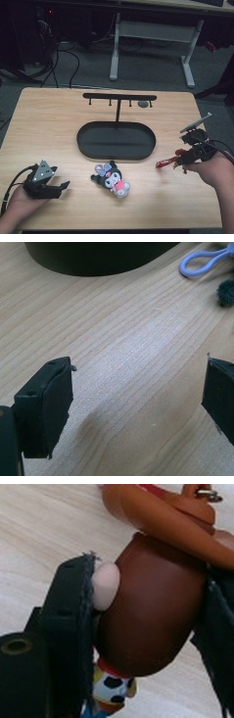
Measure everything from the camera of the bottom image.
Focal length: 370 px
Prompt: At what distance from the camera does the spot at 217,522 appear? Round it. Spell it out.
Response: Twenty-four centimetres

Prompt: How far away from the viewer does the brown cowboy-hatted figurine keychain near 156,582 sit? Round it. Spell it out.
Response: Nine centimetres

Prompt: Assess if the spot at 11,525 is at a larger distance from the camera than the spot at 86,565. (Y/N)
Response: Y

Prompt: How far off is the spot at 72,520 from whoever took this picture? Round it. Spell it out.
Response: Twenty-four centimetres

